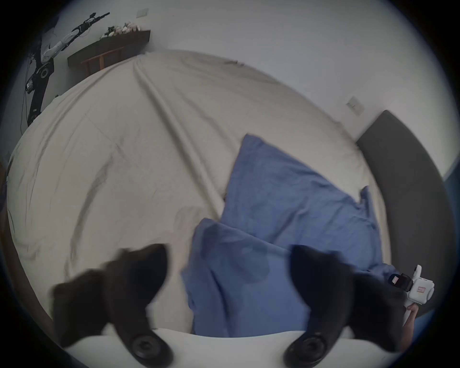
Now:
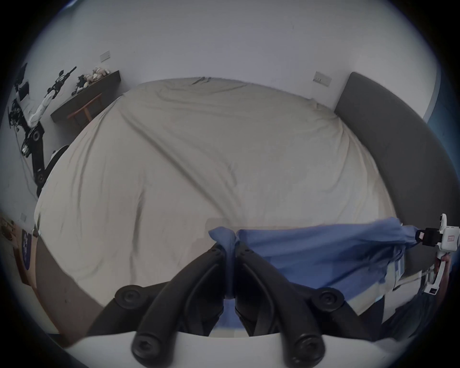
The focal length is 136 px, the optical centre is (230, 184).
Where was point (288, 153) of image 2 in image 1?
[321, 171]
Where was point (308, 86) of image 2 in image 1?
[339, 108]
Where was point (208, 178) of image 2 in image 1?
[217, 170]
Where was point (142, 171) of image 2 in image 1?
[122, 132]
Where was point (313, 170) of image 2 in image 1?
[342, 201]
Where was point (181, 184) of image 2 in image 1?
[170, 167]
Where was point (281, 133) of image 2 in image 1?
[314, 145]
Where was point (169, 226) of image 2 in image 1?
[129, 235]
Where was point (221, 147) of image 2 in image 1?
[245, 134]
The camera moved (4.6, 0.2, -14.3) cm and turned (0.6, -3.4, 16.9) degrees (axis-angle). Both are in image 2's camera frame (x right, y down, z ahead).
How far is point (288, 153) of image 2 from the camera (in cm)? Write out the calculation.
Match in image 1: (321, 171)
Lens distortion: too large to triangulate
Depth ≈ 46.1 cm
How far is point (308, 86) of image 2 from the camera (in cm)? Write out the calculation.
Match in image 1: (339, 108)
Lens distortion: too large to triangulate
Depth ≈ 89.6 cm
